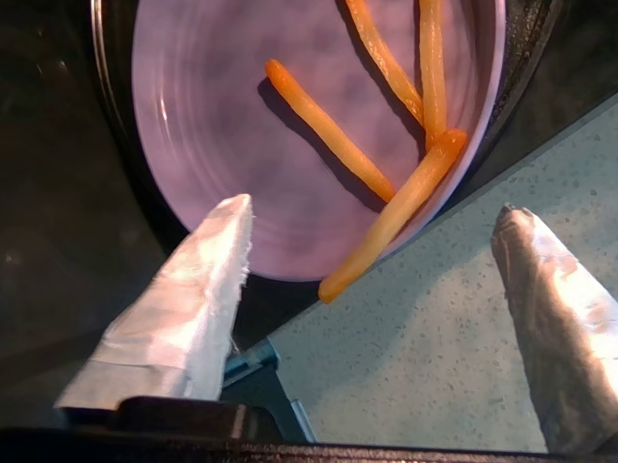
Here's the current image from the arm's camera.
**Question:** Give an estimate of the distance between point <253, 321> and the plate at <223, 116>.
(A) 3.2cm
(B) 11.8cm
(C) 22.4cm
(D) 6.2cm
**Answer:** B

**Question:** Give an estimate of the distance between point <253, 293> and point <311, 110>.
(A) 5.2cm
(B) 2.4cm
(C) 10.9cm
**Answer:** C

**Question:** Give an estimate of the distance between point <480, 118> and point <232, 149>.
(A) 12.7cm
(B) 5.6cm
(C) 8.4cm
(D) 19.2cm
**Answer:** A

